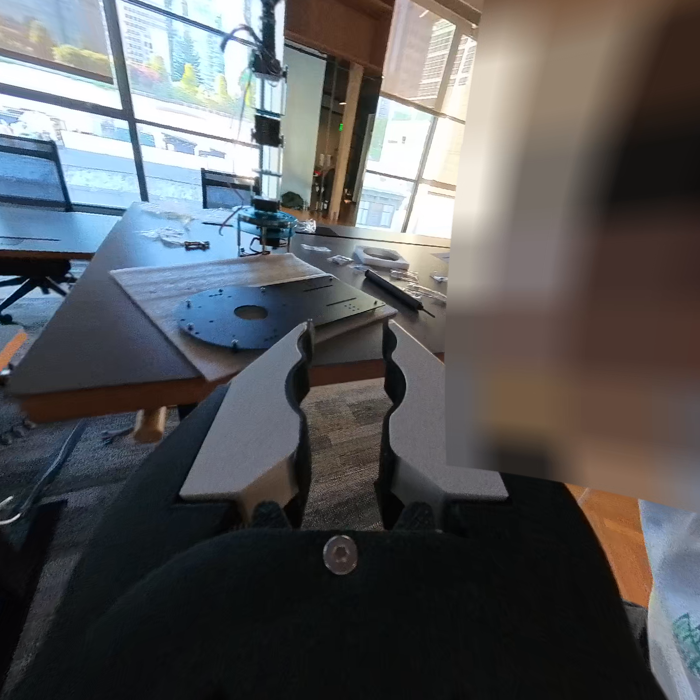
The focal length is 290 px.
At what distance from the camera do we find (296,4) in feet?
8.152

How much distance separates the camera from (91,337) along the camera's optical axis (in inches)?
11.36

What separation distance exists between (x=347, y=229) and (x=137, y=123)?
316.7cm

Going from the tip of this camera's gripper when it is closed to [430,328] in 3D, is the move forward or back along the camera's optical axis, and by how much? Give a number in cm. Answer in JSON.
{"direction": "forward", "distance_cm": 30.3}

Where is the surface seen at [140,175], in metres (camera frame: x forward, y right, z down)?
(2.936, -2.090, -1.741)

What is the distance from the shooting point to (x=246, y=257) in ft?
1.768

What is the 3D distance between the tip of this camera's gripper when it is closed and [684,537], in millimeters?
332

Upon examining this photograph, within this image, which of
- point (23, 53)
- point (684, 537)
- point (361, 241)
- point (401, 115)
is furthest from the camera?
point (401, 115)

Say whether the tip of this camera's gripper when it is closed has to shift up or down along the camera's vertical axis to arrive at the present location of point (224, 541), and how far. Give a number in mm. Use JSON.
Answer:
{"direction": "down", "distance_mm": 48}

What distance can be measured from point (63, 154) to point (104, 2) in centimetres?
122.5

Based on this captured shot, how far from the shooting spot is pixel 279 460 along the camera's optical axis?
70 mm

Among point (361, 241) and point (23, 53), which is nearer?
point (361, 241)

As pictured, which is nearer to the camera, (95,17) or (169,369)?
(169,369)

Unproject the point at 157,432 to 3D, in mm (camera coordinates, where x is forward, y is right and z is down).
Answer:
(298, -195, 84)

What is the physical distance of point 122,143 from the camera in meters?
2.787

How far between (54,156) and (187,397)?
2.738 metres

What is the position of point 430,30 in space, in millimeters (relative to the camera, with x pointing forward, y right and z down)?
(3155, 868, -3429)

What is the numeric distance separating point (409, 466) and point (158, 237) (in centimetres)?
66.4

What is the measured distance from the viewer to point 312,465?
1414mm

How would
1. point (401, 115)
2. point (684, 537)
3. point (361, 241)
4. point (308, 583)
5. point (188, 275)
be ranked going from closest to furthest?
point (308, 583)
point (684, 537)
point (188, 275)
point (361, 241)
point (401, 115)

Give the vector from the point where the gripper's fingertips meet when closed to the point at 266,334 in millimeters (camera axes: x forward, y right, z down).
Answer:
(181, -94, -3)

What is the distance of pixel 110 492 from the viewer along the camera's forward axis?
1144 millimetres

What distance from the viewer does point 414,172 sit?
4.096 metres

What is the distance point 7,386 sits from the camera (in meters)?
0.224

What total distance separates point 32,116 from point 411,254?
371.1 cm

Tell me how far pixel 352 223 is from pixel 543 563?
3723mm
